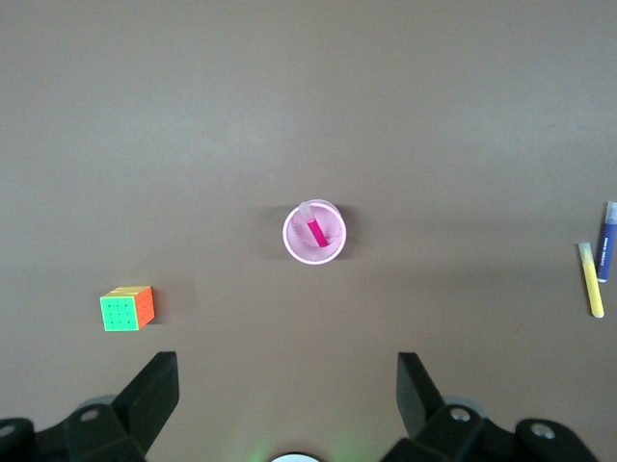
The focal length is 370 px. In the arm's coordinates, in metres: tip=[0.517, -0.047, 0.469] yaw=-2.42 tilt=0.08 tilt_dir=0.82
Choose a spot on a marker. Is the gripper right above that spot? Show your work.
Marker: pixel (314, 228)
Spot straight below the gripper: (327, 249)
Offset right in the image ≈ -0.017 m
Offset up in the image ≈ 0.034 m
Image right, in the arm's axes = (cos(yaw), sin(yaw)) = (cos(-2.42), sin(-2.42)) = (-0.751, -0.661)
Image up, in the arm's axes = (-sin(yaw), cos(yaw)) = (0.661, -0.751)
Move = offset right × image right + offset up × image up = -0.017 × (-0.751, -0.661) + 0.034 × (0.661, -0.751) = (0.035, -0.014) m
Target = tip + move = (0.517, -0.047) + (0.035, -0.014) = (0.552, -0.061) m
Length of the move = √(0.035² + (-0.014)²) = 0.038 m
Lined up (within 0.02 m)? 0.038 ≥ 0.02, so no
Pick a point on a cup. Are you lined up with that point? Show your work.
Cup: pixel (292, 245)
Spot straight below the gripper: (327, 249)
Offset right in the image ≈ -0.050 m
Offset up in the image ≈ 0.008 m
Image right, in the arm's axes = (cos(yaw), sin(yaw)) = (cos(-2.42), sin(-2.42)) = (-0.751, -0.661)
Image up, in the arm's axes = (-sin(yaw), cos(yaw)) = (0.661, -0.751)
Move = offset right × image right + offset up × image up = -0.050 × (-0.751, -0.661) + 0.008 × (0.661, -0.751) = (0.043, 0.027) m
Target = tip + move = (0.517, -0.047) + (0.043, 0.027) = (0.560, -0.020) m
Length of the move = √(0.043² + 0.027²) = 0.051 m
Lined up (within 0.02 m)? 0.051 ≥ 0.02, so no
